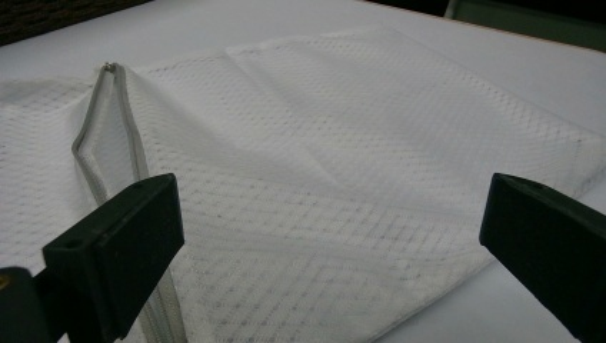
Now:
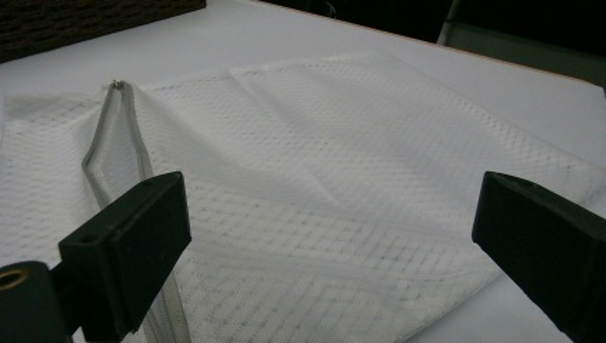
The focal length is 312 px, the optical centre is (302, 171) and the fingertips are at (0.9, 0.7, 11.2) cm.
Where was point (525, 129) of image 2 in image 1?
[533, 102]
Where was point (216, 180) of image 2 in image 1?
[210, 161]
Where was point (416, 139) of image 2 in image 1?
[419, 115]
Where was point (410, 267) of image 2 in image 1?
[411, 247]
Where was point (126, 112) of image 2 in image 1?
[118, 95]
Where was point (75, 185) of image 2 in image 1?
[69, 169]
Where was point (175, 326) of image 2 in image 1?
[167, 309]
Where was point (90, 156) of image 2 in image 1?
[81, 140]
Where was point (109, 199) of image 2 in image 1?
[101, 183]
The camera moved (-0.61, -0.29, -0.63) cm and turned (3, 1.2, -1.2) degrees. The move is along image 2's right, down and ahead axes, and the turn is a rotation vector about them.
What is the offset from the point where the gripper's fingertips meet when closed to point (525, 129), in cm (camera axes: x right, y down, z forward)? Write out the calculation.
Same point in image 1: (533, 102)
Lens distortion: small
Without the rotation = (533, 102) rotated by (-3, -1.2, 1.2) degrees = (522, 124)
Disparity in y = 124 - 129 = -5 px, too small to triangulate
Estimated depth ~ 27.8 cm
Right of the camera ~ 20.1 cm
Down from the camera ~ -3.8 cm
From the fingertips = (right, down, depth) - fingertips = (20.1, -3.8, 27.8) - (0.9, 0.7, 11.2) = (19.2, -4.5, 16.6) cm
Is that point where the fingertips would close? no
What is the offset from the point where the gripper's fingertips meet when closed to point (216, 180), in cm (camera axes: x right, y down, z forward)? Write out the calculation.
Same point in image 1: (210, 161)
Lens distortion: small
Without the rotation = (210, 161) rotated by (-3, -1.2, 1.2) degrees = (203, 175)
Disparity in x = 203 - 216 = -13 px
Pixels from centre = 203 - 302 = -99 px
Depth = (focal length * move right - pixels from centre * move ahead) / disparity = (312 * (-0.61) - (-99) * (-0.63)) / (-13) = (-190.32 - 62.37) / (-13) = -252.69 / (-13) = 19.4 cm
Right of the camera = (x - centre x) * depth / focal length = (216 - 302) * 19.4 / 312 = -5.3 cm
Down from the camera = (y - centre y) * depth / focal length = (180 - 171) * 19.4 / 312 = 0.6 cm
From the fingertips = (right, down, depth) - fingertips = (-5.3, 0.6, 19.4) - (0.9, 0.7, 11.2) = (-6.2, -0.1, 8.2) cm
Is that point where the fingertips would close? no
